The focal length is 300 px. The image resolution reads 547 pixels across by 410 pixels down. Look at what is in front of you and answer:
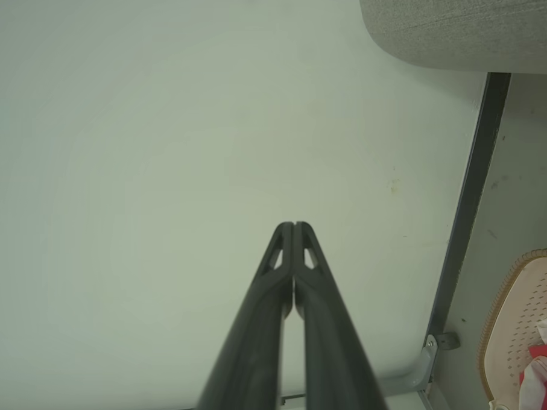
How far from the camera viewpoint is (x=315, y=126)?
1.785 ft

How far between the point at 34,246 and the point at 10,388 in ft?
1.571

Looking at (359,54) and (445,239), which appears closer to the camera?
(359,54)

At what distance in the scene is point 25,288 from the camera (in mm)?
647

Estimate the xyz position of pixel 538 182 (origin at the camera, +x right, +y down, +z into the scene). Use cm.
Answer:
(47.1, -4.3, 47.1)

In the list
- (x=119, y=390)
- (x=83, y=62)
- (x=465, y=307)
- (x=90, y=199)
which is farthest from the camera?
(x=119, y=390)

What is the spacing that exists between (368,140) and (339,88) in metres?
0.110

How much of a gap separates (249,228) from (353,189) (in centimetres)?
23.1

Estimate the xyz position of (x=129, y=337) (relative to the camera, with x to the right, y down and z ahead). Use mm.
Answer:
(-348, 323, 731)

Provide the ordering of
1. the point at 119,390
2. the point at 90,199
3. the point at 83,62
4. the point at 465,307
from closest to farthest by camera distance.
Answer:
the point at 83,62, the point at 90,199, the point at 465,307, the point at 119,390

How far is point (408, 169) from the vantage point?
0.587 meters

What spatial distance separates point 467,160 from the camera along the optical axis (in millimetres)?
583

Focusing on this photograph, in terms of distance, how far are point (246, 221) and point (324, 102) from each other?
0.904 ft

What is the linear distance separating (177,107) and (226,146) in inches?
3.90

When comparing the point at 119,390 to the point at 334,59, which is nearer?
the point at 334,59

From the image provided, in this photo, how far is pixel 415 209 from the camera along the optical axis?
2.057 feet

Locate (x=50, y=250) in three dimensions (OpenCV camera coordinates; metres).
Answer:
(-0.437, 0.091, 0.616)

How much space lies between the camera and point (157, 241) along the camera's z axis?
0.628 meters

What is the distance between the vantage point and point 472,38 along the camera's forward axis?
23.4cm

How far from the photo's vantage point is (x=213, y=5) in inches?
18.15

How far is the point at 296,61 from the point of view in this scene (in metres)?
0.497

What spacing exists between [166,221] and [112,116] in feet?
0.676

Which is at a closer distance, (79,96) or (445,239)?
(79,96)
